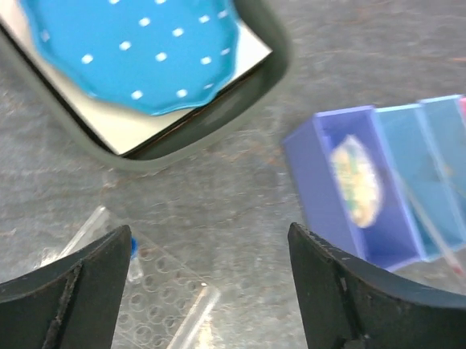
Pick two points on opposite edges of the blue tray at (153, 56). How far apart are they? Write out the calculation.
True size ≈ 17.3 cm
Edge pixels: (44, 57), (235, 57)
Size in the image = 235 - 44 = 191 px
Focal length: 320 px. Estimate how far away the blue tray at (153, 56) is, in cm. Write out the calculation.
Depth = focal length * true size / size in the image = 320 * 17.3 / 191 = 29.0 cm
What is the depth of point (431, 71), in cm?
49.9
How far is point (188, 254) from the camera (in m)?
0.32
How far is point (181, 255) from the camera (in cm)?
31.5
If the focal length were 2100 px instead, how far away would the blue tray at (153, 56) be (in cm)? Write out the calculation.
Depth = focal length * true size / size in the image = 2100 * 17.3 / 191 = 190.2 cm
